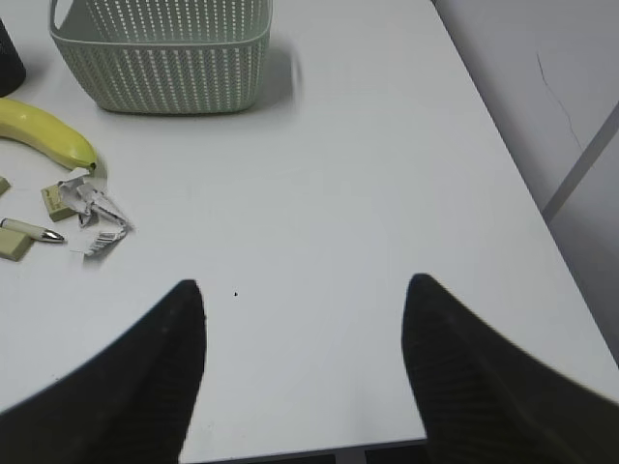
(1) What's the horizontal offset of the paper at (96, 216) from the tool tip in this view (cm)? A rough figure will do. Say it as you would aloud.
Solution: Left by eighteen centimetres
(2) How far is it, along the gripper's heading, from the fingertips to the paper at (96, 216) (cm)? A rough figure will do. Say it as you would aloud.
Solution: Twenty-eight centimetres
